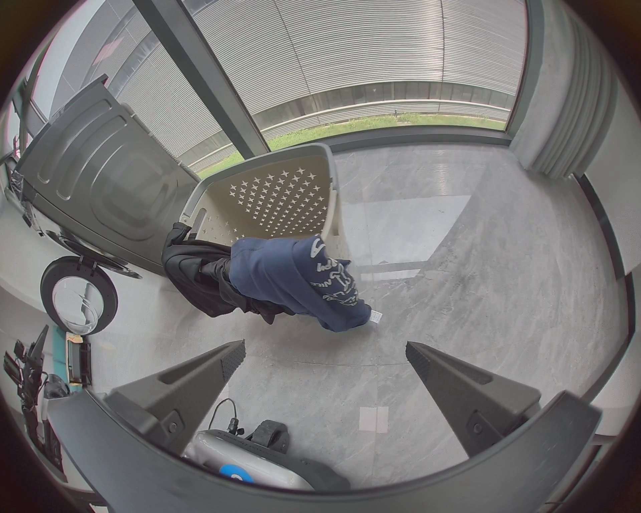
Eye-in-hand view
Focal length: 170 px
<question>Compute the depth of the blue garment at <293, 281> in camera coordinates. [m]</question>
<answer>About 0.218 metres.</answer>
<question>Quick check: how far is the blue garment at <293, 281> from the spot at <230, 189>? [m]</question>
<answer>About 0.368 metres.</answer>
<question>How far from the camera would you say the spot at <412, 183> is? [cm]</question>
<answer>About 63.0 centimetres.</answer>
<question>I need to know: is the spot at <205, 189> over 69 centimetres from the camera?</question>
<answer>No.</answer>
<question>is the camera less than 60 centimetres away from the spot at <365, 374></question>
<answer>Yes.</answer>
